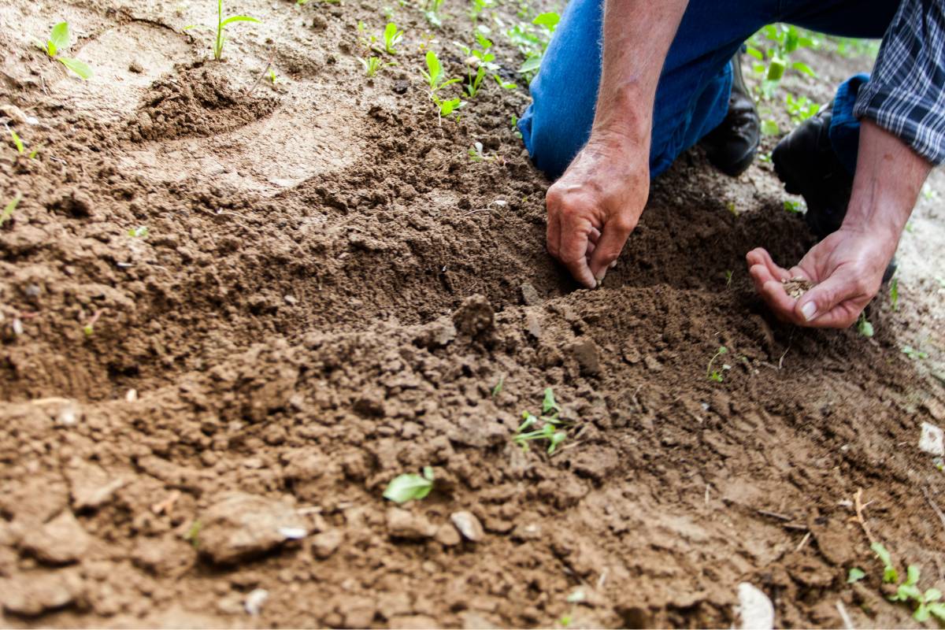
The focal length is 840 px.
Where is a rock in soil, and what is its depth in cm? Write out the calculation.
Location: (246, 527)
Edge pixels: (198, 538), (298, 515)
Size in pixels = √((298 - 198)² + (538 - 515)²) = 103 px
Real size ≈ 6.6 cm
Depth = focal length · real size / size in pixels = 840 · 6.6 / 103 = 53.8 cm
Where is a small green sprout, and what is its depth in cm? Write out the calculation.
Location: (546, 424)
Edge pixels: (526, 450), (557, 402)
Size in pixels = √((557 - 526)² + (450 - 402)²) = 57 px
Real size ≈ 4.3 cm
Depth = focal length · real size / size in pixels = 840 · 4.3 / 57 = 63.4 cm
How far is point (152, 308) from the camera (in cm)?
64.9
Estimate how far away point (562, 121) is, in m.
0.884
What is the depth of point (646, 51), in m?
0.774
